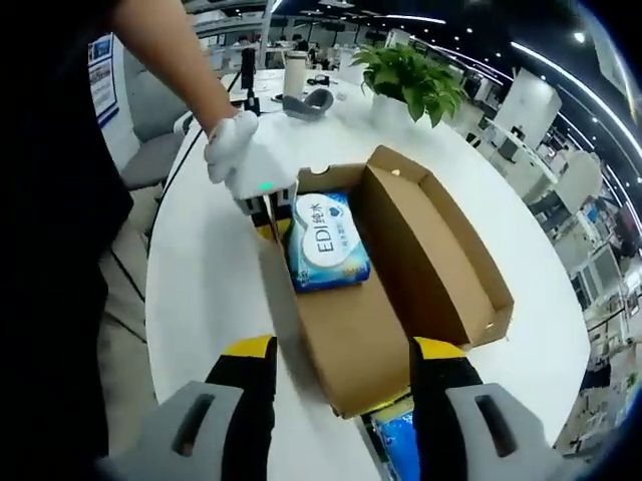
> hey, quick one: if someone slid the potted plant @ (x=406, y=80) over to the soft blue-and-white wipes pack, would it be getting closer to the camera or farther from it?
closer
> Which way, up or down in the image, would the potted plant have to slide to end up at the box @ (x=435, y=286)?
down
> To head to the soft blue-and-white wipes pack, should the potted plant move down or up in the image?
down
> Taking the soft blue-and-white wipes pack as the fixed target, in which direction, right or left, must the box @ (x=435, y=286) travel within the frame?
left
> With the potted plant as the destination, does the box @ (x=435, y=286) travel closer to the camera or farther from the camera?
farther
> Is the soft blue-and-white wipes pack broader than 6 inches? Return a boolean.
false
